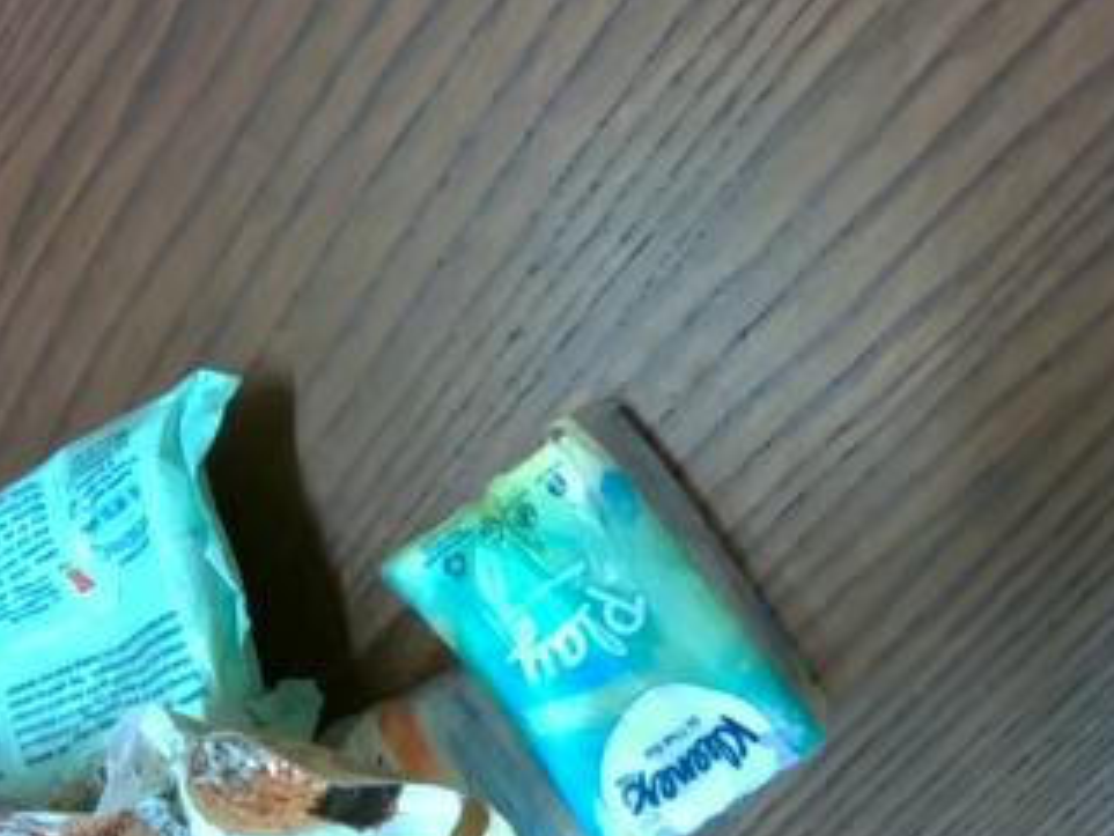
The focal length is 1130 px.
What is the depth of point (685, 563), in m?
0.196
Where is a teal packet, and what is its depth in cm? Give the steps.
Position in the image: (570, 581)
Edges: (493, 480), (742, 796)
Size in pixels = √((742 − 493)² + (796 − 480)²) = 402 px
Real size ≈ 7.2 cm
Depth = focal length × real size / size in pixels = 1130 × 7.2 / 402 = 20.2 cm
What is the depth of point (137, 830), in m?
0.198
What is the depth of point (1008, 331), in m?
0.204
